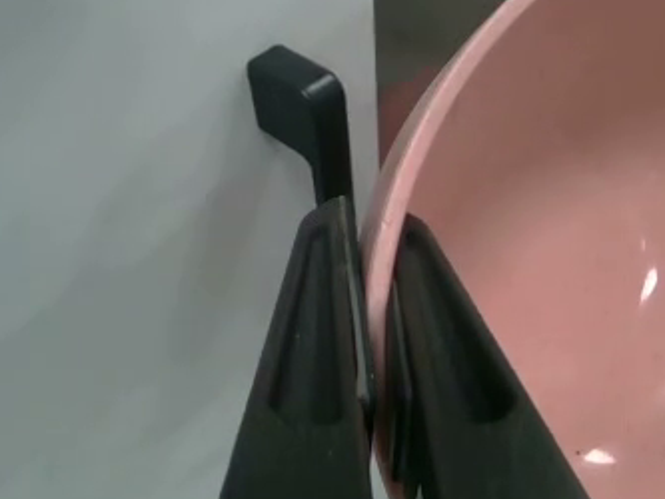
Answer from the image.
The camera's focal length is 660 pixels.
Query: What's the depth of the surface at <514, 328> in this frame? Measure in centimeters. Round it.
Result: 15
Query: Please report how much more distance separates the camera from the surface at <608, 286> than from the surface at <136, 204>. Measure in centimeters. Round it.
Result: 3
Query: Distance from the surface at <520, 52> to the surface at <514, 328>? Measure in centimeters. Round it.
Result: 6
